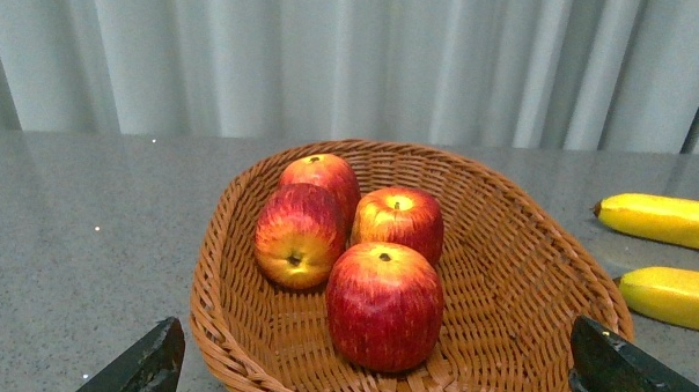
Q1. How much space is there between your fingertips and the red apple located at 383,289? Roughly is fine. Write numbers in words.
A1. six inches

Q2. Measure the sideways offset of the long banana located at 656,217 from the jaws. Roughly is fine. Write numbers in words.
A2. right: twelve inches

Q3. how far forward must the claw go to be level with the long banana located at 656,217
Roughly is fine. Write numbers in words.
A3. eleven inches

